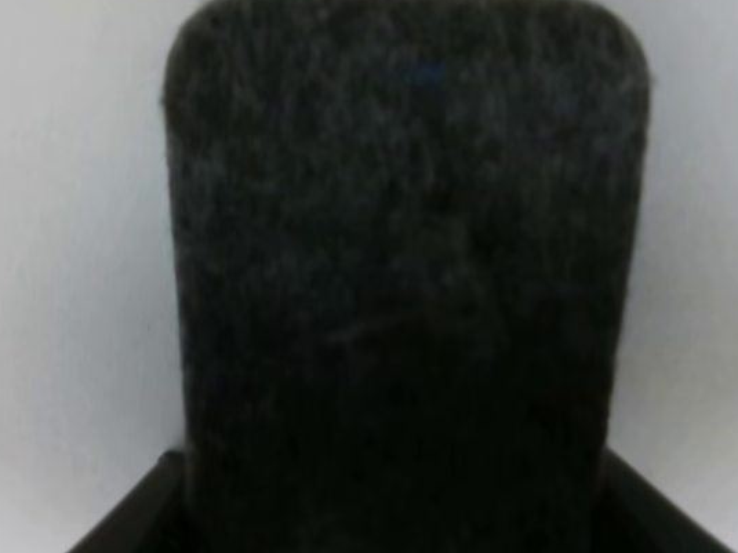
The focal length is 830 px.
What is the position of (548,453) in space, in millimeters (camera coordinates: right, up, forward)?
(20, -20, 93)

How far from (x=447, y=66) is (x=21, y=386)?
0.073 metres

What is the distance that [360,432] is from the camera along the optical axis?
3.61 inches

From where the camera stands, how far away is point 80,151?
0.342ft

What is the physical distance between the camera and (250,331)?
0.291 feet

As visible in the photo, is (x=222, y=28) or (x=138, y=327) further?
(x=138, y=327)

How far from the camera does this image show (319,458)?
9.3 centimetres

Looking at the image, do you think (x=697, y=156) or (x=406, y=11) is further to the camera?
(x=697, y=156)

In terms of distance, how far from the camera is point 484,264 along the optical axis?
0.285ft

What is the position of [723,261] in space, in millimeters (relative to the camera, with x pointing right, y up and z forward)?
(48, 2, 114)

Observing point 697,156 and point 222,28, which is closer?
point 222,28

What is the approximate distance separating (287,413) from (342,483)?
1.0cm

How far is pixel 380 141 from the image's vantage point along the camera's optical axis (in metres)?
0.083

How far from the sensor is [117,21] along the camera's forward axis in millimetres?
100

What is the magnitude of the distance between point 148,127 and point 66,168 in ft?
0.038

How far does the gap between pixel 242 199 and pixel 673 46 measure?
0.058 m

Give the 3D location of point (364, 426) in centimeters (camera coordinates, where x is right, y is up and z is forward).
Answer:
(0.0, -1.6, 9.2)

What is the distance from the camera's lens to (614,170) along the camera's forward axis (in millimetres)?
85

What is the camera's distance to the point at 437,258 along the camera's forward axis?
87 mm

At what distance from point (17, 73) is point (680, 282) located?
0.293 ft

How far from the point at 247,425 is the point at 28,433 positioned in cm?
4.3
